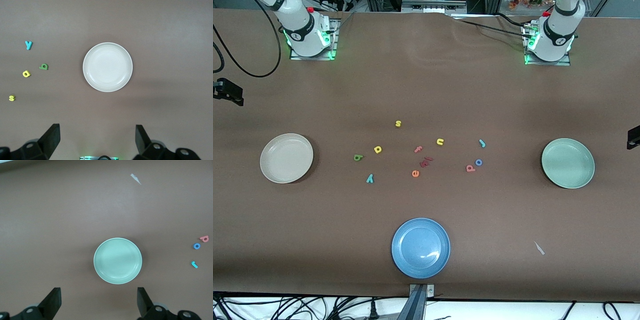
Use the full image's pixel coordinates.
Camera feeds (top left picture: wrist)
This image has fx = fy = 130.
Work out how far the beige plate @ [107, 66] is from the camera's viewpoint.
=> Depth: 52.9 cm.
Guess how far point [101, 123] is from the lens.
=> 59.8 cm, roughly.
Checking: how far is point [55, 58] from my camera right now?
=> About 52.2 cm from the camera.
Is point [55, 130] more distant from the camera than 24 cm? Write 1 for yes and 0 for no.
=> 0
